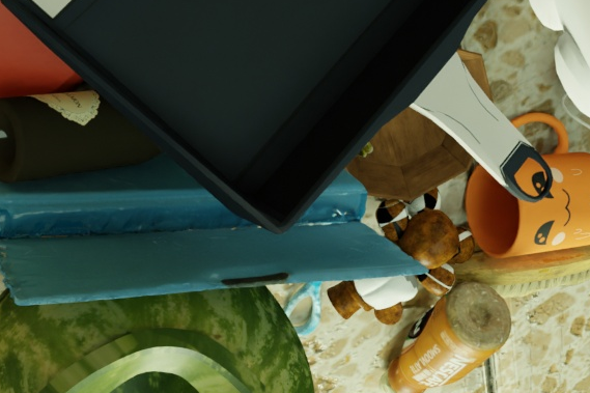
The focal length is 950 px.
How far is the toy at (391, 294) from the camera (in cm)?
72.7
